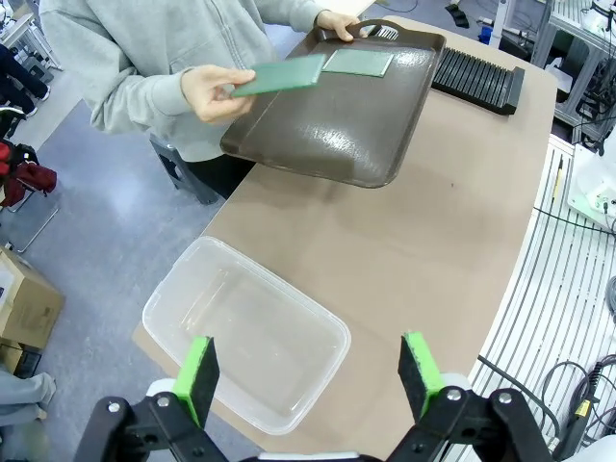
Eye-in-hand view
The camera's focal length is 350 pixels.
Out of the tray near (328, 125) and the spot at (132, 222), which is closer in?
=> the tray near (328, 125)
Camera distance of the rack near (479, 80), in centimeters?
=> 77.7 cm
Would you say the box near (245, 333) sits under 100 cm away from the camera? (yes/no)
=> yes
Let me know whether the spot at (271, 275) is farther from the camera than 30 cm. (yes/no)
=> yes
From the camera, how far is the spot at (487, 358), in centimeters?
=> 64.4 cm
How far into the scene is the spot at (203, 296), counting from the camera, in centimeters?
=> 65.1 cm
